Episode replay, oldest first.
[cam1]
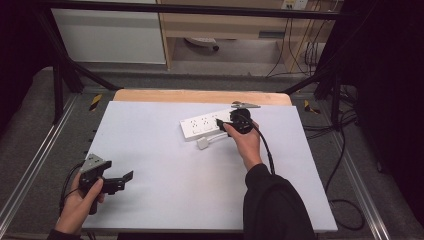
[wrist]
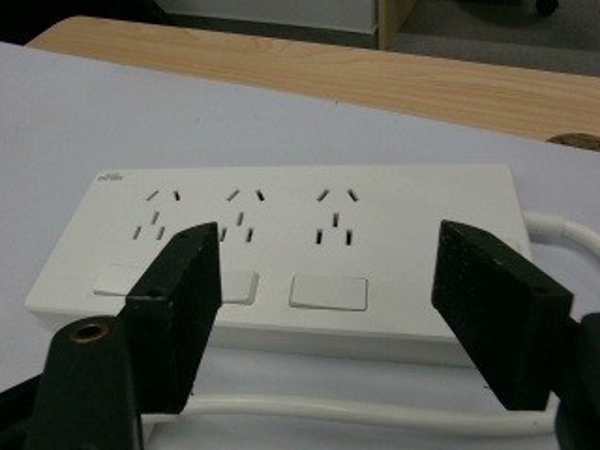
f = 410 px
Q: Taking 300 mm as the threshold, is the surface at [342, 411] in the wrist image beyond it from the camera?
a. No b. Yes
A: a
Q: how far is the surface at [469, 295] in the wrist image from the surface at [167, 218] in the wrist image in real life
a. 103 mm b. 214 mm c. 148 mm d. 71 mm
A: c
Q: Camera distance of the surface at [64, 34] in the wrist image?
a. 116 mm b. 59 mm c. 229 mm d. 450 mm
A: d
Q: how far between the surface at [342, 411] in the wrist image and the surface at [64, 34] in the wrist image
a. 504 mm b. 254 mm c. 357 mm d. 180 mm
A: a
